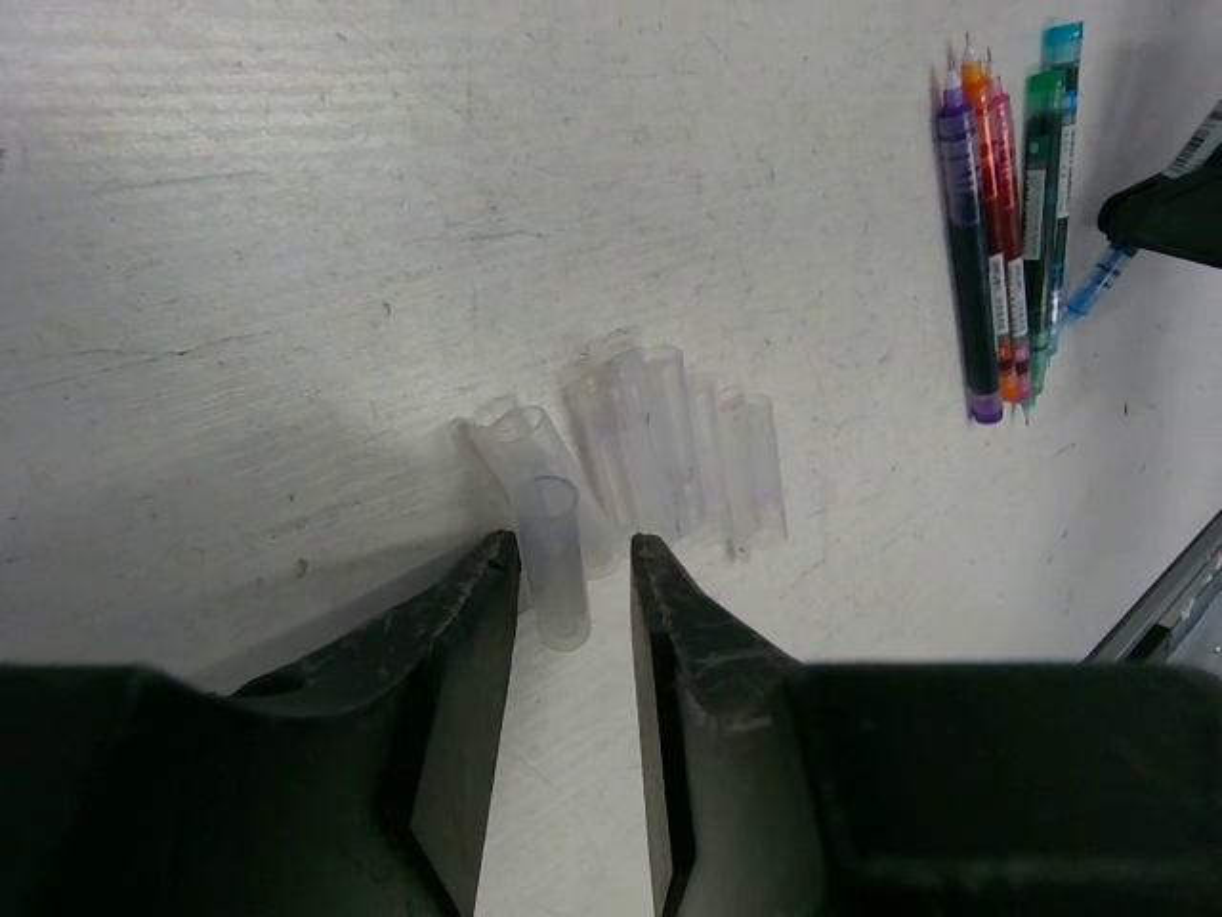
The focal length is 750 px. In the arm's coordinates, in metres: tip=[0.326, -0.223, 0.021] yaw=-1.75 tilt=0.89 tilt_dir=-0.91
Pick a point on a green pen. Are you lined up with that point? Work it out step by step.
Green pen: pixel (1045, 86)
Spot straight below the gripper: (553, 542)
Offset right in the picture ~ 0.190 m
Offset up in the picture ~ 0.110 m
Picture right, in the arm's axes = (cos(yaw), sin(yaw)) = (cos(-1.75), sin(-1.75)) = (-0.178, -0.984)
Picture up, in the arm's axes = (-sin(yaw), cos(yaw)) = (0.984, -0.178)
Move = offset right * picture right + offset up * picture up = 0.190 * (-0.178, -0.984) + 0.110 * (0.984, -0.178) = (0.074, -0.207) m
New position = tip + move = (0.326, -0.223) + (0.074, -0.207) = (0.400, -0.430) m
Length of the move = sqrt(0.074**2 + (-0.207)**2) = 0.220 m
Lined up (within 0.02 m)? 0.220 >= 0.02, so no
